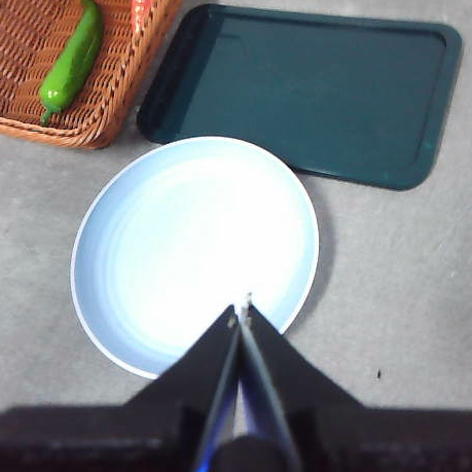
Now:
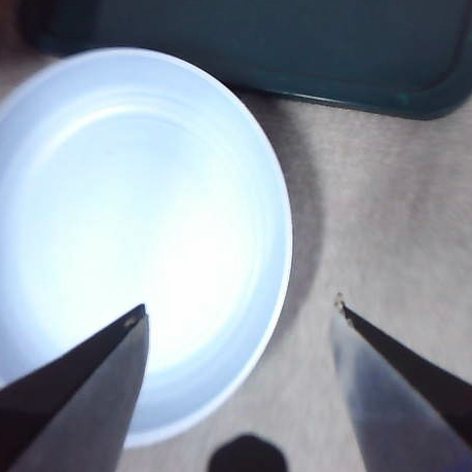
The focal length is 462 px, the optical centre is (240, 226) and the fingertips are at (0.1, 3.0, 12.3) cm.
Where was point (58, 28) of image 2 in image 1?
[165, 125]
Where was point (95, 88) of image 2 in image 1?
[188, 160]
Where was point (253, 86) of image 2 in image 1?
[292, 165]
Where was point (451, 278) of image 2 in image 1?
[417, 281]
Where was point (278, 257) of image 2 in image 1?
[308, 259]
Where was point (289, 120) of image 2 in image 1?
[314, 187]
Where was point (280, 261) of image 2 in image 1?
[309, 263]
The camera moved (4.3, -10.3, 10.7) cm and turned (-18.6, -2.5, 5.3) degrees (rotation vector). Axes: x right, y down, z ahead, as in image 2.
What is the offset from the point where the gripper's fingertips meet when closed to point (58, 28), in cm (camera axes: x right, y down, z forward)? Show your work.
Match in image 1: (165, 125)
Lens distortion: small
With the camera's turn undone = (165, 125) rotated by (18.6, 2.5, -5.3) degrees = (159, -41)
Disparity in x = 159 - 58 = 101 px
Pixels from centre = 159 - 240 = -81 px
Depth = (focal length * move right - pixels from centre * move ahead) / disparity = (462 * 4.3 - (-81) * 10.7) / 101 = (1986.6 - (-866.7)) / 101 = 2853.3 / 101 = 28.3 cm
Right of the camera = (x - centre x) * depth / focal length = (58 - 240) * 28.3 / 462 = -11.1 cm
Down from the camera = (y - centre y) * depth / focal length = (28 - 226) * 28.3 / 462 = -12.1 cm
Offset = (right, down, depth) - fingertips = (-11.1, -12.1, 28.3) - (0.1, 3.0, 12.3) = (-11.2, -15.1, 16.0) cm
Between the fingers? no
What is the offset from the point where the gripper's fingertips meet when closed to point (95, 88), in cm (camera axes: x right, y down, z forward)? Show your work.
Match in image 1: (188, 160)
Lens distortion: small
With the camera's turn undone = (188, 160) rotated by (18.6, 2.5, -5.3) degrees = (190, -1)
Disparity in x = 190 - 95 = 95 px
Pixels from centre = 190 - 240 = -50 px
Depth = (focal length * move right - pixels from centre * move ahead) / disparity = (462 * 4.3 - (-50) * 10.7) / 95 = (1986.6 - (-535)) / 95 = 2521.6 / 95 = 26.5 cm
Right of the camera = (x - centre x) * depth / focal length = (95 - 240) * 26.5 / 462 = -8.3 cm
Down from the camera = (y - centre y) * depth / focal length = (88 - 226) * 26.5 / 462 = -7.9 cm
Offset = (right, down, depth) - fingertips = (-8.3, -7.9, 26.5) - (0.1, 3.0, 12.3) = (-8.4, -10.9, 14.2) cm
Between the fingers? no
